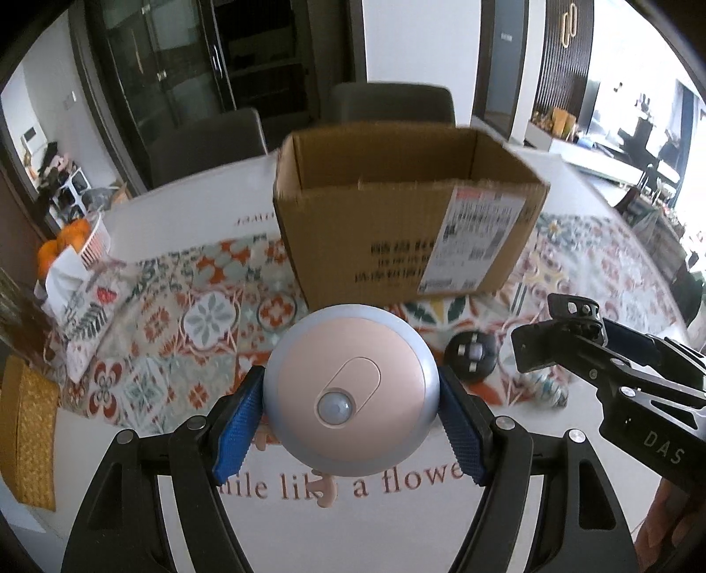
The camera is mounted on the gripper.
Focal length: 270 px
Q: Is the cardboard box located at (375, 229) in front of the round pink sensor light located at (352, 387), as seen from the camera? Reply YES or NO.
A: NO
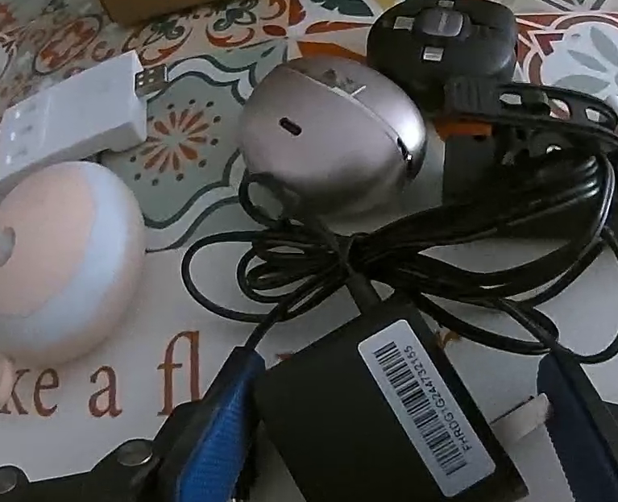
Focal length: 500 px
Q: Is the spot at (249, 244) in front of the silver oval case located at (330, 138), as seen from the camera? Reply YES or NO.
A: NO
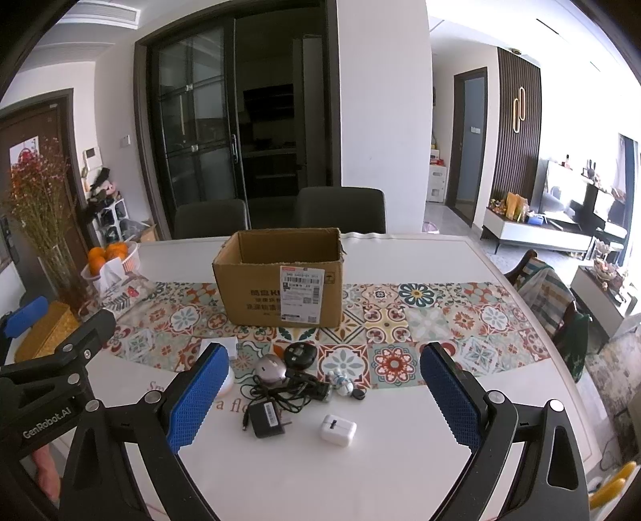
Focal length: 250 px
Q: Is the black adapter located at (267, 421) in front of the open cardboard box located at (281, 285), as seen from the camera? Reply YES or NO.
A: YES
